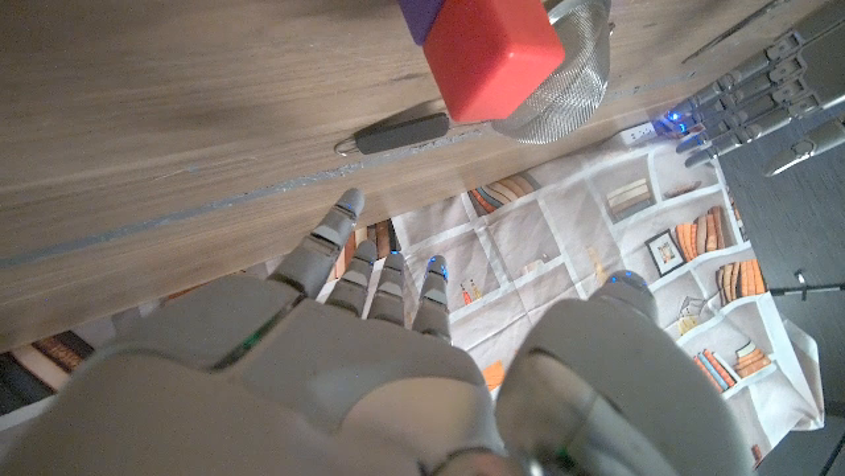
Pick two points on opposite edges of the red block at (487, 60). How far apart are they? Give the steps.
Physical size: about 5.8 cm
Endpoints: (428, 60), (561, 60)
Size in pixels = 561 - 428 = 133 px
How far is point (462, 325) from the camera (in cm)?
59.7
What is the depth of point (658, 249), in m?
0.76
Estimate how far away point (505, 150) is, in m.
0.50
